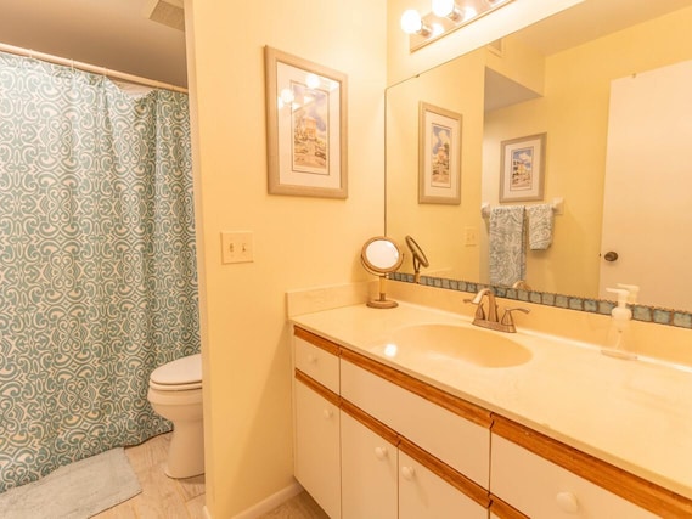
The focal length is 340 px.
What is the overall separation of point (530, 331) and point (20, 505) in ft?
7.06

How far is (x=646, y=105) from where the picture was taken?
36.0 inches

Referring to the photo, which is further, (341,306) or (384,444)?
(341,306)

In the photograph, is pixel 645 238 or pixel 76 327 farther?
pixel 76 327

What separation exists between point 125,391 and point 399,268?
1608 mm

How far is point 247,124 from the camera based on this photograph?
1280mm

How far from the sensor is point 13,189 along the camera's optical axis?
161 centimetres

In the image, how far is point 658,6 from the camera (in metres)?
0.89

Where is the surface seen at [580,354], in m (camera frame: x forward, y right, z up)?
(0.94, 0.67, -0.27)

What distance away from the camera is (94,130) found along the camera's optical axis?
1.81m

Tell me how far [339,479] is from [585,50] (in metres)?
1.61

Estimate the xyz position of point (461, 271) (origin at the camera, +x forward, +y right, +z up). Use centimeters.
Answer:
(142, 49, -5)

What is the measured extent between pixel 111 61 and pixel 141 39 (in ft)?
1.40

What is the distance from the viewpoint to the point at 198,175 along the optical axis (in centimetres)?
120

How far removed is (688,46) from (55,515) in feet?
8.68

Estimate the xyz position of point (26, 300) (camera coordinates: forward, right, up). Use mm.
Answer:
(1649, -1458, -190)

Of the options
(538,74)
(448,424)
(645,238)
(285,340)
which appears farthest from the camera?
(285,340)

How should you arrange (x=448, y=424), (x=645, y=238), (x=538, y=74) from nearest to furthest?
(x=448, y=424) < (x=645, y=238) < (x=538, y=74)

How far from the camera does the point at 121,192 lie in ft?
6.20

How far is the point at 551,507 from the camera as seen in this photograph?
2.00 ft

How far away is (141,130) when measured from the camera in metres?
1.93

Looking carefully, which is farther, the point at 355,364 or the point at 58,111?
the point at 58,111

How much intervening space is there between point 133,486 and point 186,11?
1.94 metres
